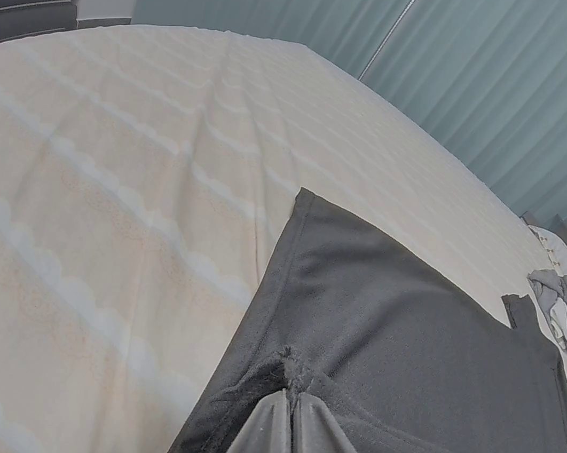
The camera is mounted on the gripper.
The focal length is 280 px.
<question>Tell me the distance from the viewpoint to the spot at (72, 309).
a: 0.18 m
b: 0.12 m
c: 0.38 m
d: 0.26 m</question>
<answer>b</answer>
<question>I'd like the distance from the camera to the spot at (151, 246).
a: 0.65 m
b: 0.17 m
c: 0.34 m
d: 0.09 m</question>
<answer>b</answer>
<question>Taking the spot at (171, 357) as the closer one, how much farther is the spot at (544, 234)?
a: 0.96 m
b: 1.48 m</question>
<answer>a</answer>
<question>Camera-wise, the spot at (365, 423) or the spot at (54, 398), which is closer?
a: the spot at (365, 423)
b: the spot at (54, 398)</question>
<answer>b</answer>
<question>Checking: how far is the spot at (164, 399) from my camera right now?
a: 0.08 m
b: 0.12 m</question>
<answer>b</answer>
